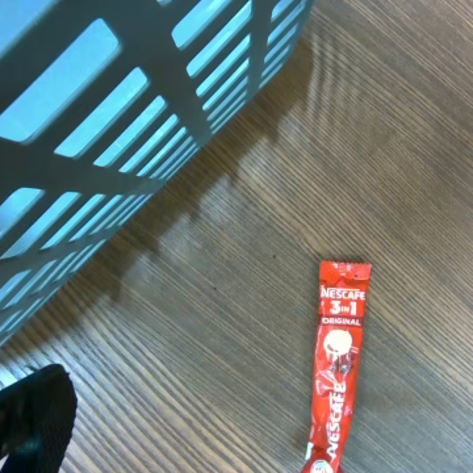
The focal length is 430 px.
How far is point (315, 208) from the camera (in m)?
0.290
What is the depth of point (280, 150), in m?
0.289
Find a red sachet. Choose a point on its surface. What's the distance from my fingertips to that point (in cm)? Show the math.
Where the fingertips would meet: pixel (285, 388), depth ≈ 9.5 cm
Red sachet: pixel (344, 276), depth ≈ 28.5 cm
Ahead = object depth − fingertip depth = 28.5 − 9.5 = 19.0 cm
Right of the fingertips ≈ 3.8 cm
Down from the fingertips ≈ -0.8 cm
Distance = √(ahead² + right² + down²) = √(19.0² + 3.8² + (-0.8)²) = 19.4 cm
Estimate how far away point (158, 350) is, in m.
0.286
